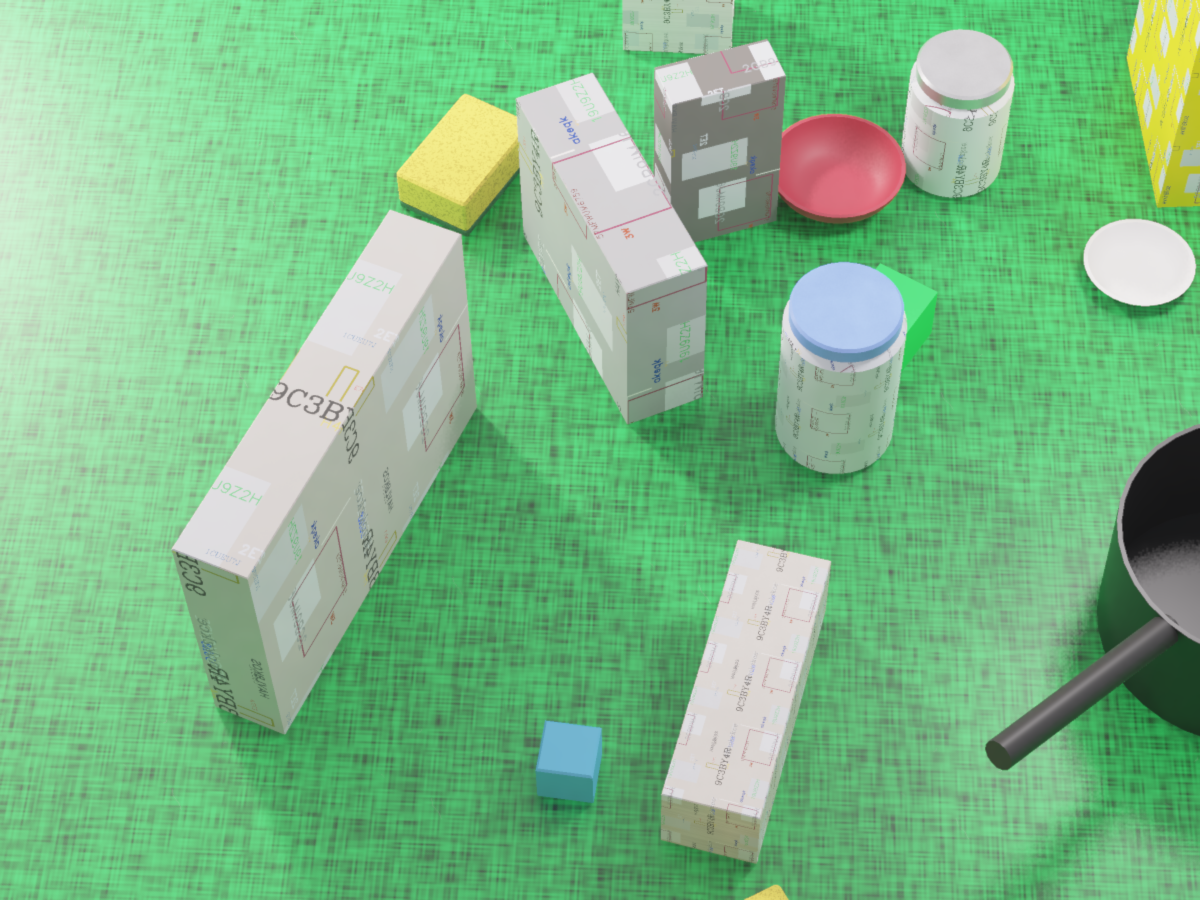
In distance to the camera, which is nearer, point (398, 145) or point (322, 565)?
point (322, 565)

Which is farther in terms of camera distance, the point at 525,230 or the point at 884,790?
the point at 525,230

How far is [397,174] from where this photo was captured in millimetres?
2025

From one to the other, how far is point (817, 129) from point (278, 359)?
47.5 centimetres

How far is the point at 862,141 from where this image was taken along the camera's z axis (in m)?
2.07

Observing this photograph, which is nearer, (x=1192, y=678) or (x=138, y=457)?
(x=1192, y=678)

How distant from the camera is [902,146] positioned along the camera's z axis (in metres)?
2.06

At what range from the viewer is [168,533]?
1.88m

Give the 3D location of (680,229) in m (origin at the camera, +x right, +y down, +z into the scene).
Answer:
(0.058, -0.158, 1.831)

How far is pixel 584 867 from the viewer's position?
172.2cm

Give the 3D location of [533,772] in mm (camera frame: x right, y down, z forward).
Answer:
(-46, 223, 1764)

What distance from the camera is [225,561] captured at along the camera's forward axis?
5.318 ft

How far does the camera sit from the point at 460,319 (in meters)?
1.83

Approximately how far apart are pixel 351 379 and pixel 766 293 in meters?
0.43

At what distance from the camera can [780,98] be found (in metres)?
1.92

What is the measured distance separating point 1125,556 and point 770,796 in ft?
0.95

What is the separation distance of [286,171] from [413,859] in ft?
2.06
